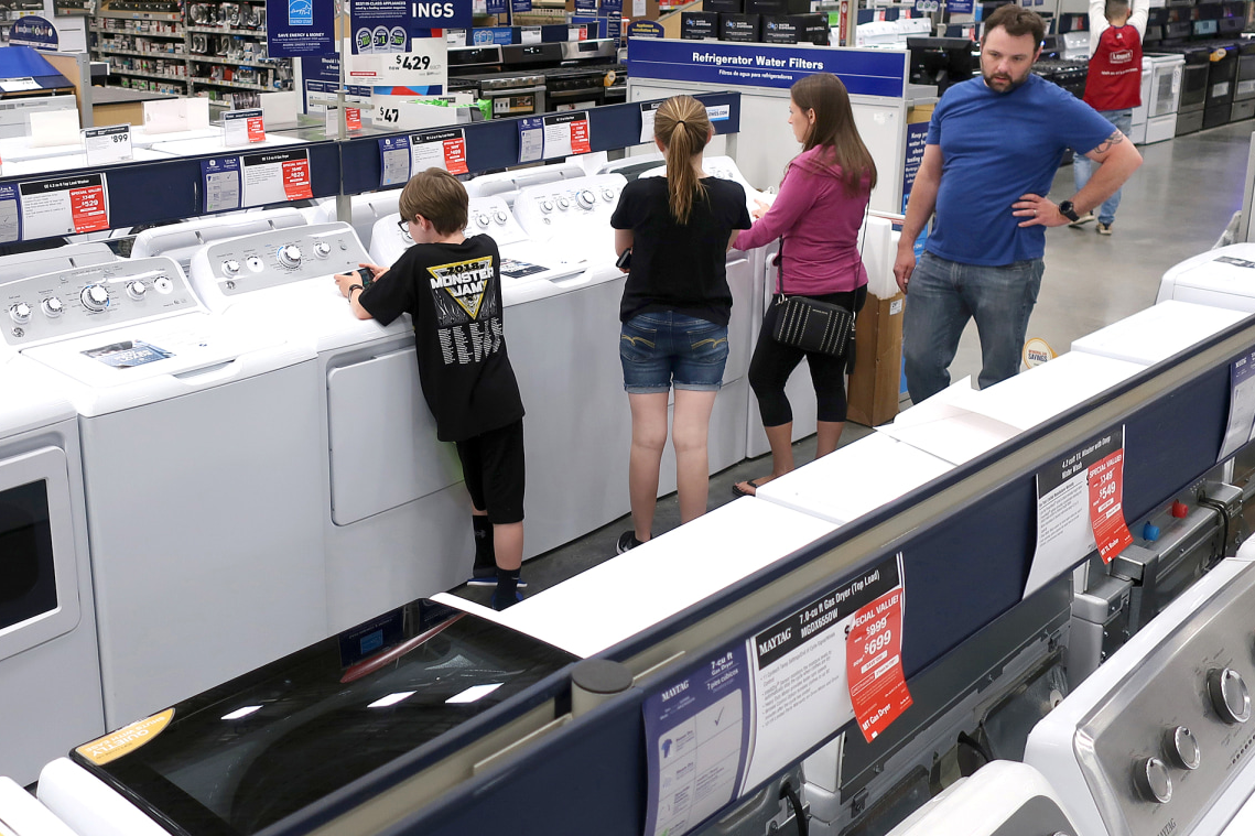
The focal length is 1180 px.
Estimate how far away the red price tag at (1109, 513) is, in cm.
147.4
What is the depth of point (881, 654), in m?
1.155
